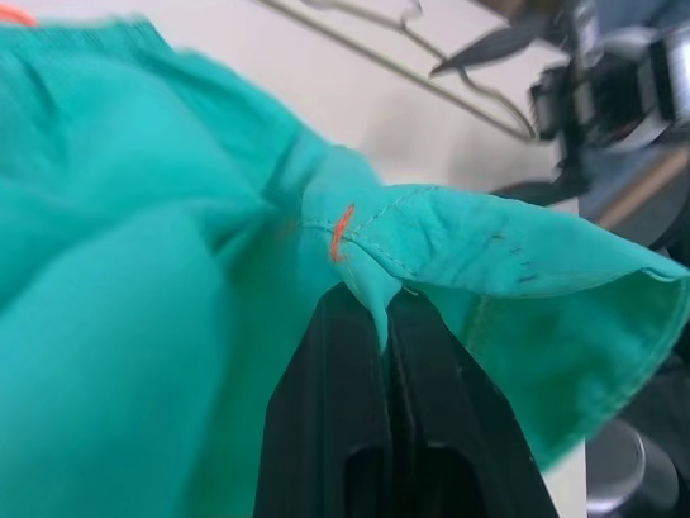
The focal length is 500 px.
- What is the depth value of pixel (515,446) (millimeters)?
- 61 mm.
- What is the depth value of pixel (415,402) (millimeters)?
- 63 mm.
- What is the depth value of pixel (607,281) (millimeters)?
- 87 mm.
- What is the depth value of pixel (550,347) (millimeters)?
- 98 mm.
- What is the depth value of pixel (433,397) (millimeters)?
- 64 mm.
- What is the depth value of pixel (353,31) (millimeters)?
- 403 mm.
